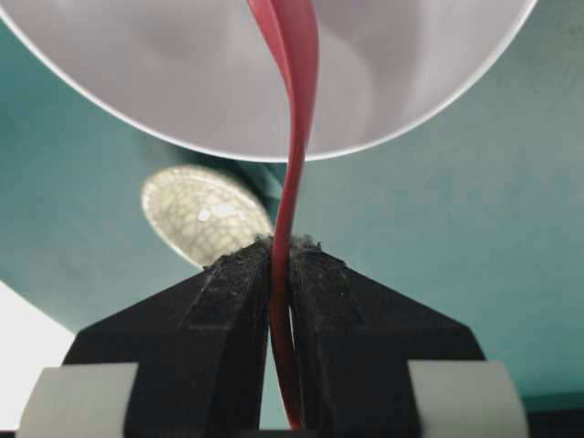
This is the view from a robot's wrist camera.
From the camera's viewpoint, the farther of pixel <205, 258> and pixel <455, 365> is pixel <205, 258>.
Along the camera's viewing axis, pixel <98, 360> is 3 in out.
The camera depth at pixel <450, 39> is 6 in.
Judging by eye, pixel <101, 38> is 7 in from the camera.
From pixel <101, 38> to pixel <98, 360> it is 5 in.
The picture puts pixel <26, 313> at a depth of 18 in.
